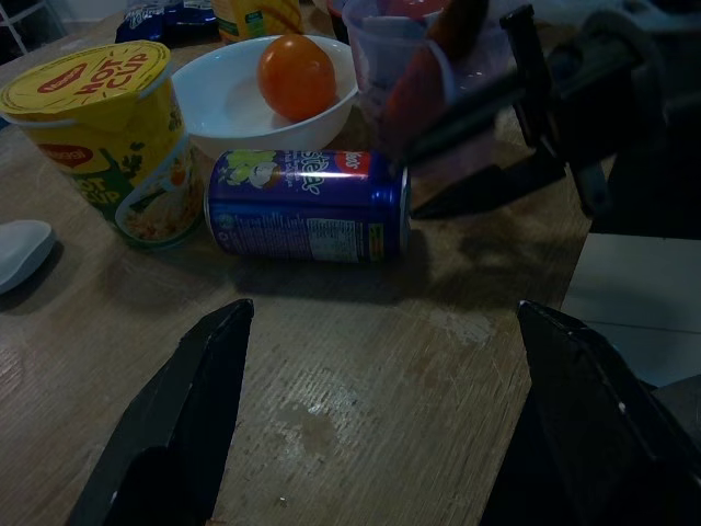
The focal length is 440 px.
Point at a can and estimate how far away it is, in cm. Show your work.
Location: (326, 205)
Endpoints: (205, 206), (408, 206)
Size in pixels = 408 - 205 = 203 px
Real size ≈ 11.6 cm
Distance = focal length · real size / size in pixels = 440 · 11.6 / 203 = 25.1 cm
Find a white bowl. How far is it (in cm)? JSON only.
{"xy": [227, 114], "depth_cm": 38.5}
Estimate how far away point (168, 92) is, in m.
0.248
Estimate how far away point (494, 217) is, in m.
0.295
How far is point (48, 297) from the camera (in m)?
0.282
